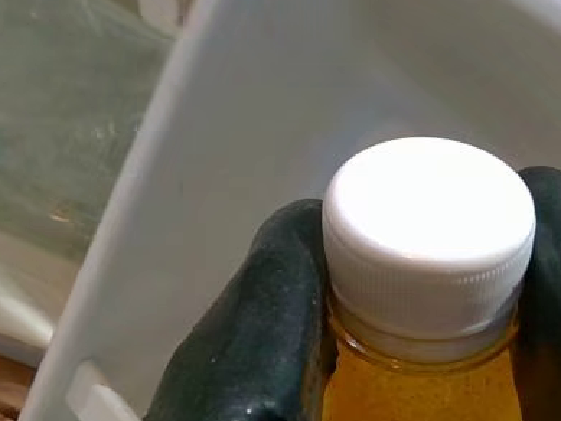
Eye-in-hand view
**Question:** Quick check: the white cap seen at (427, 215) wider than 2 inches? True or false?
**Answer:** false

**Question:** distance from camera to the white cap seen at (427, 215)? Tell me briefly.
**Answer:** 2.9 inches.

